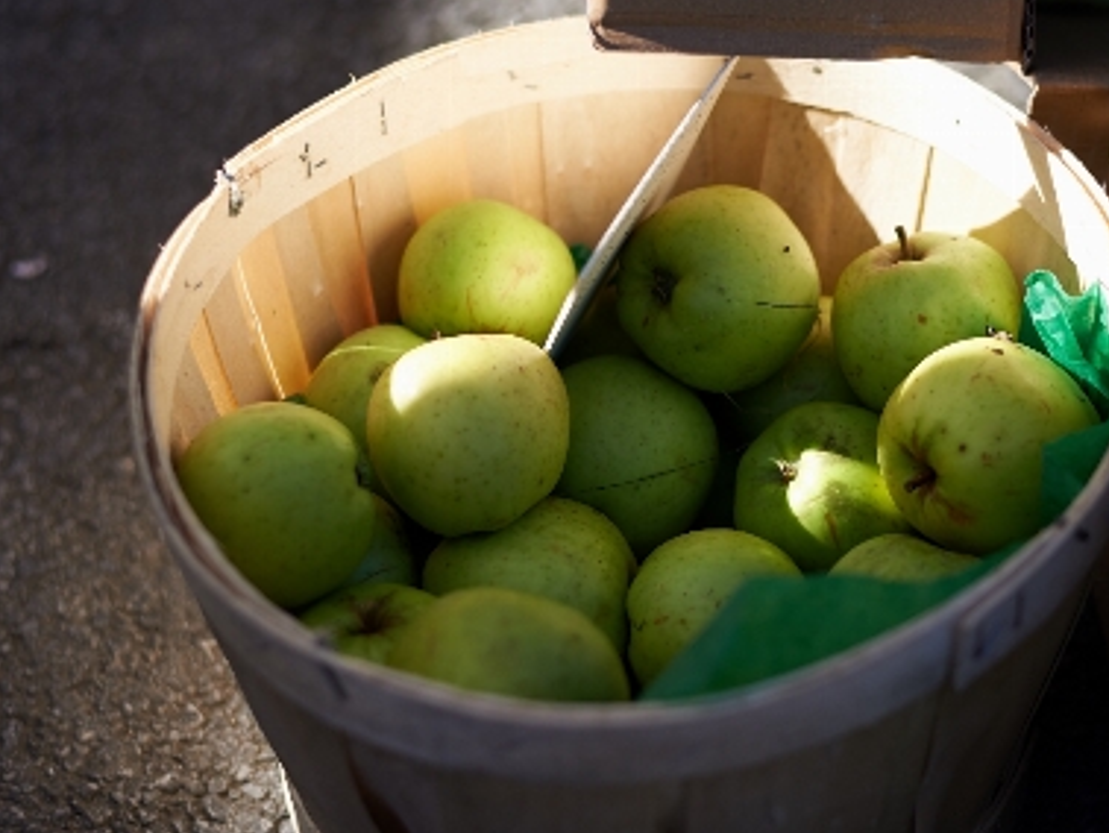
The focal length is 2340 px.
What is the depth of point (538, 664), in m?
0.838
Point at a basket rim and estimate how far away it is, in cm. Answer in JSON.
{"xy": [620, 714], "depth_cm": 76.6}
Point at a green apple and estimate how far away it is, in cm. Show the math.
Pixel: (511, 649)
Opposite edges: (397, 632), (623, 667)
Size in the image = √((623 - 397)² + (667 - 632)²) = 229 px
Physical size ≈ 8.2 cm
Distance from the camera = focal length × physical size / size in the image = 2340 × 8.2 / 229 = 83.8 cm
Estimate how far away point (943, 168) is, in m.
1.095
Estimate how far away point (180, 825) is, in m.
1.066
